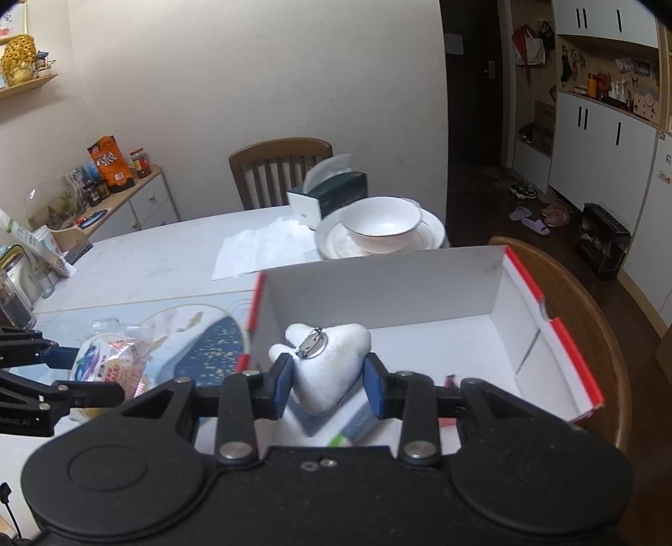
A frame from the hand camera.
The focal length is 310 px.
Going straight from the white plush brooch at [328, 367] to the surface at [440, 155] covers 53.0 inches.
As the crow flies, the surface at [380, 98] to the surface at [363, 78] is 4.3 inches.
The actual distance between the surface at [103, 191] and the surface at [366, 126] is close to 46.6 inches.
